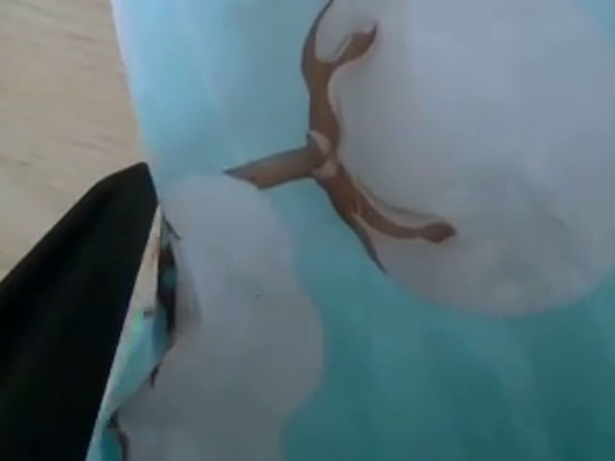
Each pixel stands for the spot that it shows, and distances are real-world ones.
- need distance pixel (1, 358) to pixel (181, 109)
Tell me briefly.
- The straight-line distance between pixel (1, 358) and pixel (181, 109) is 1.5in.
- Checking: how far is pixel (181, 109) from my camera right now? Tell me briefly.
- In this image, the depth of pixel (181, 109) is roughly 3.6in.
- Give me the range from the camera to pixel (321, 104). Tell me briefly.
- The depth of pixel (321, 104) is 3.3in.
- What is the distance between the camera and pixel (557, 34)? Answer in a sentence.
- Seen from the camera, pixel (557, 34) lies at a depth of 3.1in.
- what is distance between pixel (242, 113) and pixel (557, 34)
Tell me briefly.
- As the crow flies, pixel (242, 113) to pixel (557, 34) is 1.6in.
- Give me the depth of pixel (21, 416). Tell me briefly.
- In camera coordinates, pixel (21, 416) has a depth of 3.1in.
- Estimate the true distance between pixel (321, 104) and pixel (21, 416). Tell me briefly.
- The real-world distance between pixel (321, 104) and pixel (21, 416) is approximately 2.0in.
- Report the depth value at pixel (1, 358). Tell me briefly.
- The camera sees pixel (1, 358) at a depth of 3.4in.
